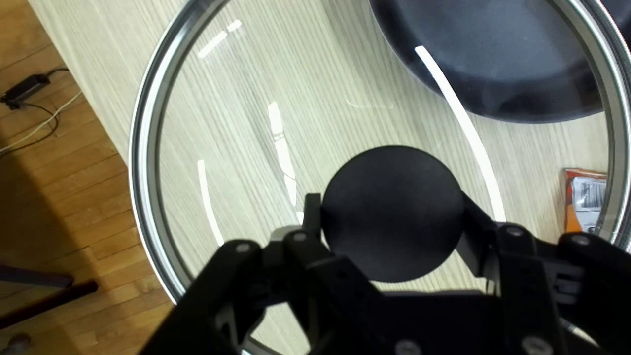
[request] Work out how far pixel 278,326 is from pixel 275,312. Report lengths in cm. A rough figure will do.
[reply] 2 centimetres
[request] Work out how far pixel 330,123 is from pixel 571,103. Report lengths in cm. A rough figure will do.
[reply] 20 centimetres
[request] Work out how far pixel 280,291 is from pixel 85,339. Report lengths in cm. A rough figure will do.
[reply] 159 centimetres
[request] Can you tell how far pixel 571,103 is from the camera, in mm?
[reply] 291 millimetres
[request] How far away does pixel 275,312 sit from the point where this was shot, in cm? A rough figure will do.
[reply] 41 centimetres
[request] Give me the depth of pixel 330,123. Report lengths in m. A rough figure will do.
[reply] 0.34 metres
